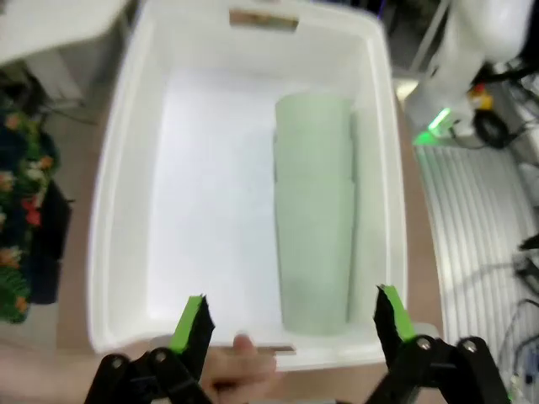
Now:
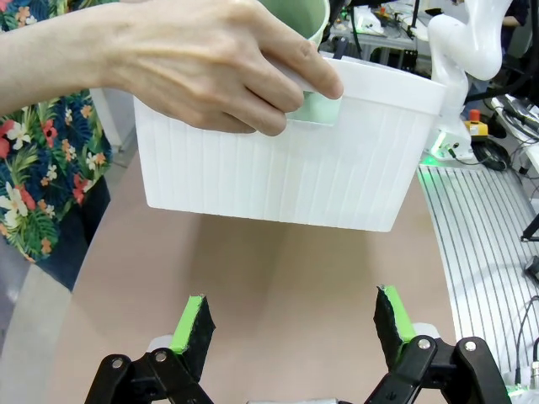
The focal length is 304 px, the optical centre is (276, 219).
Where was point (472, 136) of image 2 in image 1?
[474, 110]
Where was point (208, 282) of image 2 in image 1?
hidden
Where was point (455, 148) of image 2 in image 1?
[455, 125]
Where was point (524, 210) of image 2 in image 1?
[519, 198]
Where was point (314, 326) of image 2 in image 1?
[308, 380]
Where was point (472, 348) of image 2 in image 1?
on the gripper
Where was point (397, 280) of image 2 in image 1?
hidden
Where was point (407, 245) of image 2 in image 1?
[405, 276]
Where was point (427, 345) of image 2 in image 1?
on the gripper
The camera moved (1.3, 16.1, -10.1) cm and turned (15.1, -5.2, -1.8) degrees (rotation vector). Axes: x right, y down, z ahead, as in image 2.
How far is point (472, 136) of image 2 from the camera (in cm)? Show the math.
Same point in image 1: (474, 110)
Lens distortion: too large to triangulate
Estimated depth ≈ 85.0 cm
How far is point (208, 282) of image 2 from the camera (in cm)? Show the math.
Same point in image 1: hidden, so can't triangulate
Estimated depth ≈ 43.8 cm
